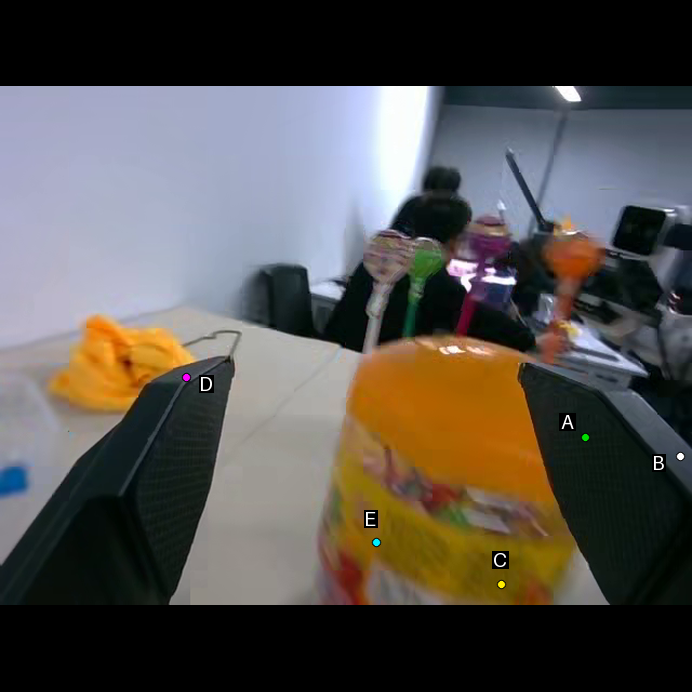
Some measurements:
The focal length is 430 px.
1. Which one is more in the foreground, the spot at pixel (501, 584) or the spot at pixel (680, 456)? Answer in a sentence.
Of the spot at pixel (501, 584) and the spot at pixel (680, 456), the lower depth value goes to the spot at pixel (680, 456).
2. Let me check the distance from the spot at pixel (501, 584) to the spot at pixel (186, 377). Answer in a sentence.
The vector from the spot at pixel (501, 584) to the spot at pixel (186, 377) has a length of 161 mm.
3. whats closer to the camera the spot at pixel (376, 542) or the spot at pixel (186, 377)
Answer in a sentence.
In this photo, of the spot at pixel (376, 542) and the spot at pixel (186, 377), the one closer to the camera is the spot at pixel (186, 377).
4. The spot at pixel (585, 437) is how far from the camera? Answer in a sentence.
Along the camera's viewing axis, the spot at pixel (585, 437) is 75 mm out.
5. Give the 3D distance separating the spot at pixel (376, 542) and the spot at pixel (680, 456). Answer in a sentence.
The estimated distance from the spot at pixel (680, 456) to the spot at pixel (376, 542) is 156 mm.
